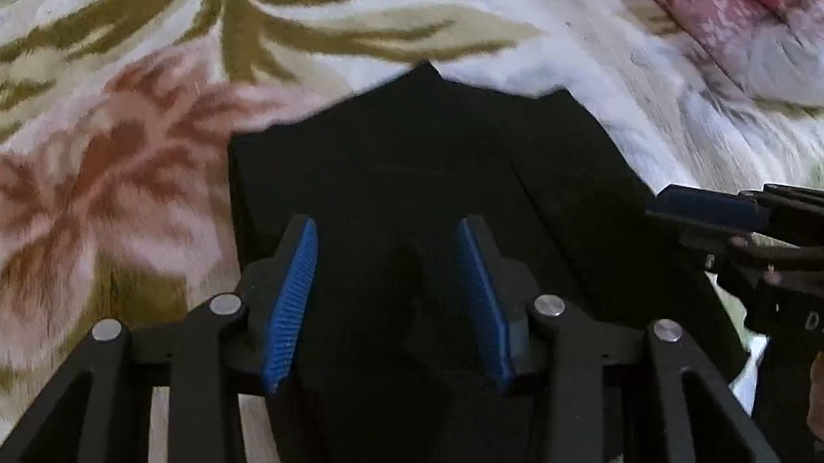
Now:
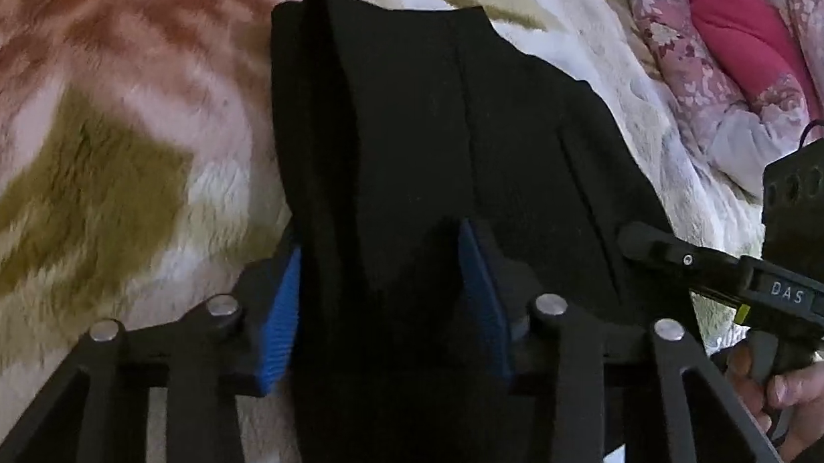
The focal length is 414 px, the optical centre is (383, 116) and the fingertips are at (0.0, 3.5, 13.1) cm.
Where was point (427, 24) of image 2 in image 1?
[360, 107]
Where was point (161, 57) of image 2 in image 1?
[151, 212]
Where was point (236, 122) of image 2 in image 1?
[211, 245]
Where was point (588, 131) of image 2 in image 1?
[566, 145]
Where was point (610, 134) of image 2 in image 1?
[593, 137]
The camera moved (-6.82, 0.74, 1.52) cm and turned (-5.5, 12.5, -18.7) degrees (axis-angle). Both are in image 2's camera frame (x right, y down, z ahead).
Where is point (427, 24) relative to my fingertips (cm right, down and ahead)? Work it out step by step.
Match in image 1: (360, 107)
Lens distortion: small
With the camera's turn undone = (360, 107) rotated by (5.5, -12.5, 18.7) degrees = (279, 44)
Disparity in x = 279 − 427 = -148 px
Pixels from centre = 279 − 383 = -104 px
Depth = (focal length × move right − pixels from centre × move ahead) ÷ disparity = (414 × (-6.82) − (-104) × 1.52) ÷ (-148) = (-2823.48 − (-158.08)) ÷ (-148) = -2665.4 ÷ (-148) = 18.0 cm
Right of the camera = (x − centre x) × depth ÷ focal length = (427 − 383) × 18.0 ÷ 414 = 1.9 cm
Down from the camera = (y − centre y) × depth ÷ focal length = (24 − 116) × 18.0 ÷ 414 = -4.0 cm
Offset = (right, down, depth) − fingertips = (1.9, -4.0, 18.0) − (0.0, 3.5, 13.1) = (1.9, -7.5, 4.9) cm
If I closed now, would that point be between the fingertips? no
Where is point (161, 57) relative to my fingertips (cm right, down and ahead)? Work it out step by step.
Match in image 1: (151, 212)
Lens distortion: too large to triangulate
Depth by eye ≈ 11.9 cm
Right of the camera ≈ -7.2 cm
Down from the camera ≈ -1.9 cm
Offset = (right, down, depth) − fingertips = (-7.2, -1.9, 11.9) − (0.0, 3.5, 13.1) = (-7.2, -5.4, -1.2) cm
If I closed now, would that point be between the fingertips? no
